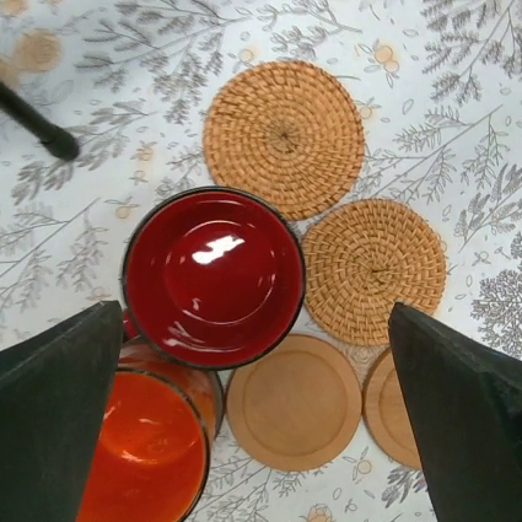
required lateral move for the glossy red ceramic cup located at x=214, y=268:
left
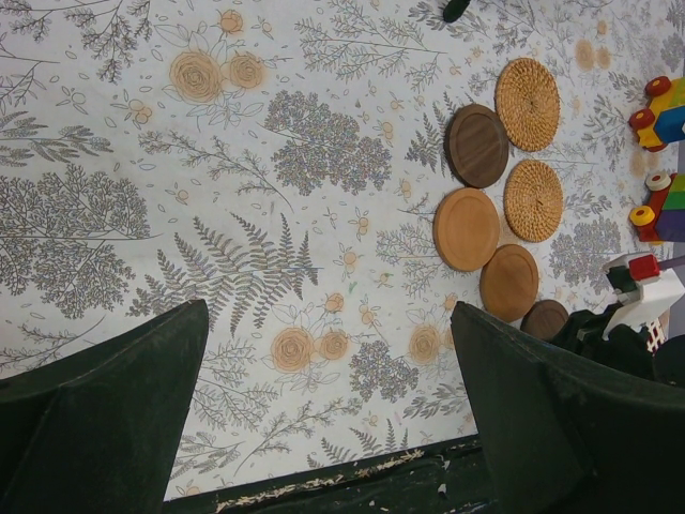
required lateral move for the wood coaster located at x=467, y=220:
right
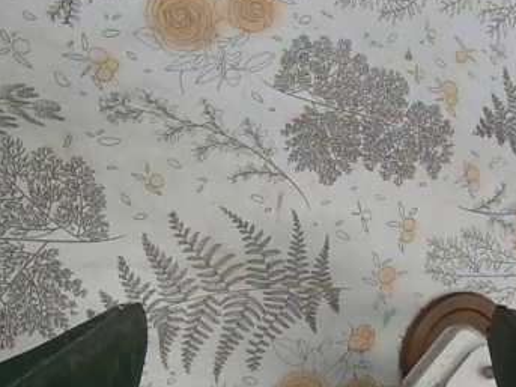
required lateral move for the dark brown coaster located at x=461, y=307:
right
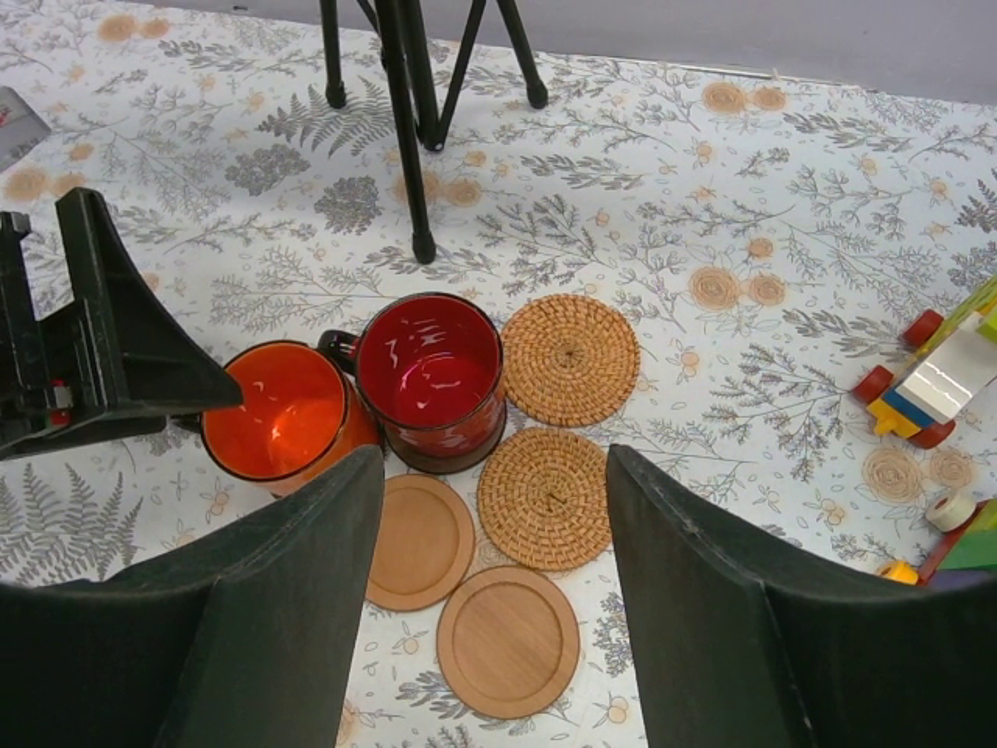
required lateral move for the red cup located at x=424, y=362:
left
